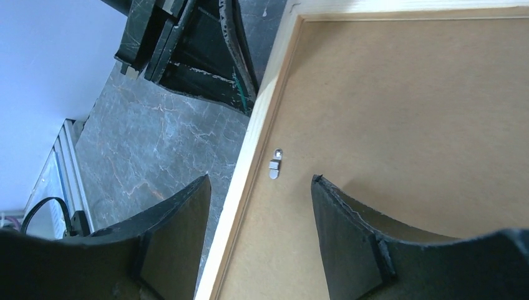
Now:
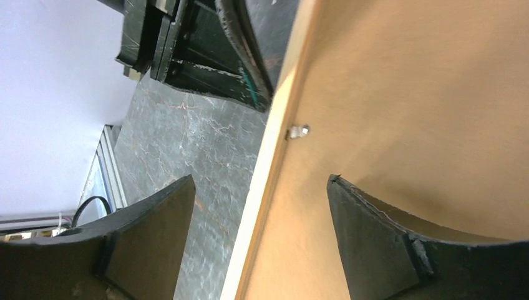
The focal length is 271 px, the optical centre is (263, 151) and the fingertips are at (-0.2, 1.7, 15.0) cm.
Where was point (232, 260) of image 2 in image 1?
[206, 269]
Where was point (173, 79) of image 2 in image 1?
[167, 80]
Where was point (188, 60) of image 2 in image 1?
[184, 63]
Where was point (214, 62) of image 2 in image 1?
[209, 66]
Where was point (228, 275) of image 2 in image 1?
[202, 285]
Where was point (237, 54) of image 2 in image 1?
[233, 60]
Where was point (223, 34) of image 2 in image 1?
[222, 41]
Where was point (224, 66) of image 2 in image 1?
[218, 71]
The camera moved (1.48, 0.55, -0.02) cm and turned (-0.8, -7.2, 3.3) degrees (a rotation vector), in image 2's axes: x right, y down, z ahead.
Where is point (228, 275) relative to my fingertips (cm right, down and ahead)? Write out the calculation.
Match in image 1: (202, 285)
Lens distortion: small
Without the rotation = (202, 285) rotated by (0.8, 7.2, -3.3) degrees = (245, 280)
Parallax in x = 245 - 228 = 17 px
Pixels from centre = 245 - 263 = -18 px
Depth = (focal length * move right - pixels from centre * move ahead) / parallax = (271 * 1.48 - (-18) * (-0.02)) / 17 = (401.08 - 0.36) / 17 = 400.72 / 17 = 23.6 cm
Right of the camera = (x - centre x) * depth / focal length = (228 - 263) * 23.6 / 271 = -3.0 cm
Down from the camera = (y - centre y) * depth / focal length = (275 - 151) * 23.6 / 271 = 10.8 cm
From the fingertips = (right, down, depth) - fingertips = (-3.0, 10.8, 23.6) - (-0.2, 1.7, 15.0) = (-2.8, 9.1, 8.6) cm
Would closing now pinch that exact spot? no
